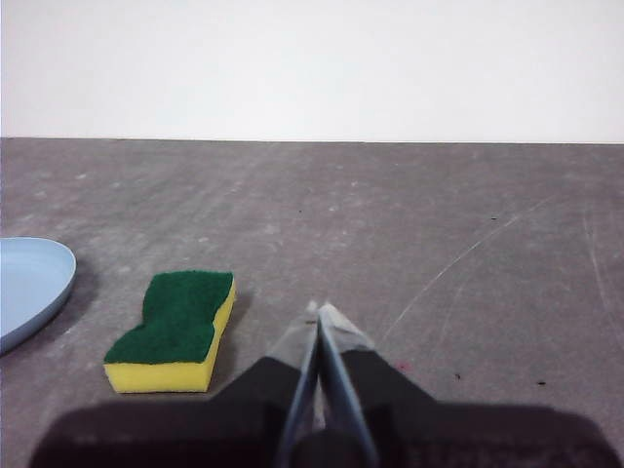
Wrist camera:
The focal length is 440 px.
* **farther target (the point at x=374, y=155, the point at x=266, y=348):** The point at x=374, y=155.
* **the point at x=487, y=99 compared to the point at x=366, y=186, nearer:** The point at x=366, y=186.
* **distance camera to the point at x=393, y=103:** 75.0 cm.
